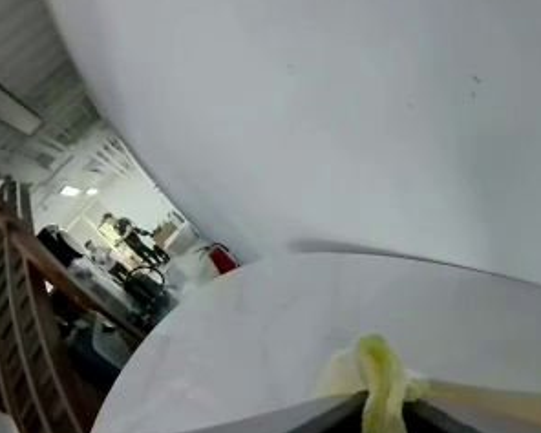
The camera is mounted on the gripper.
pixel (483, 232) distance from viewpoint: 13 centimetres
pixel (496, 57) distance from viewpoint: 7 centimetres
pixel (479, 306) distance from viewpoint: 13 centimetres
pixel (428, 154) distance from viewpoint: 13 centimetres
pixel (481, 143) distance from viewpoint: 10 centimetres
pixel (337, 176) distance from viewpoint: 22 centimetres
